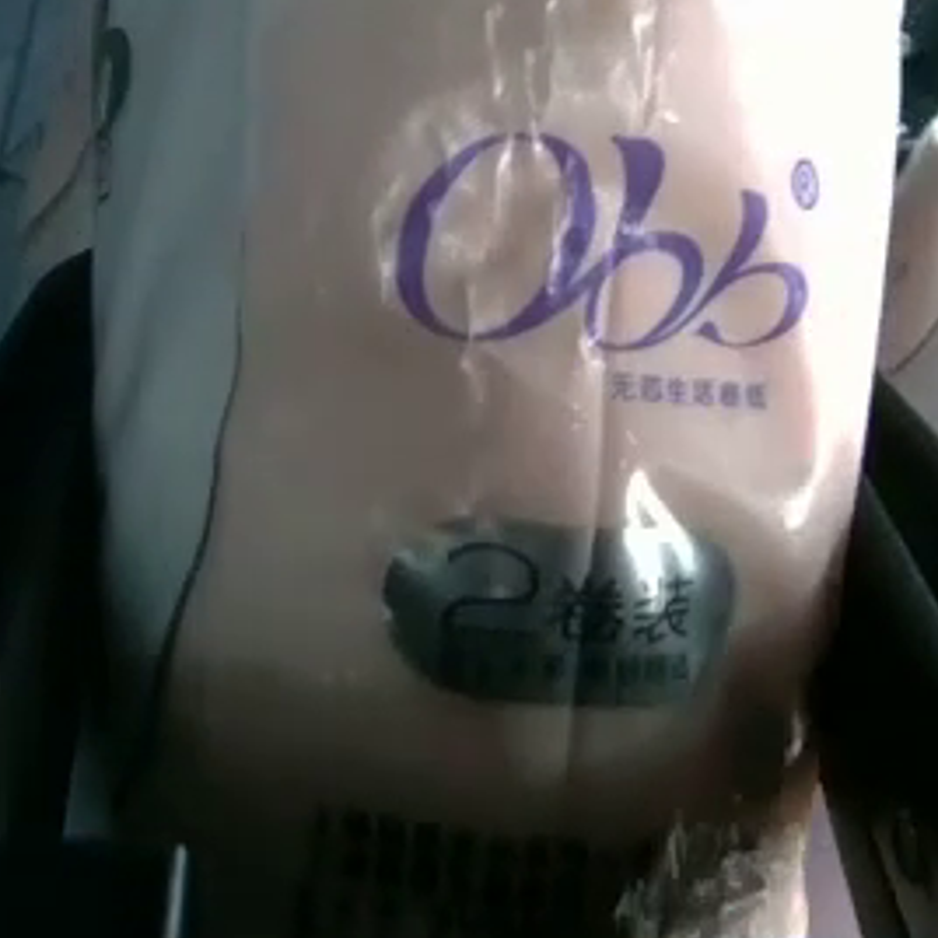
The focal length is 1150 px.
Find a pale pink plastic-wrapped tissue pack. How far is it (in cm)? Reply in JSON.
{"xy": [470, 145], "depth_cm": 8.2}
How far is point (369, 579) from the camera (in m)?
0.085
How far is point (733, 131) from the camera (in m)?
0.084
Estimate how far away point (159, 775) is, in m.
0.091
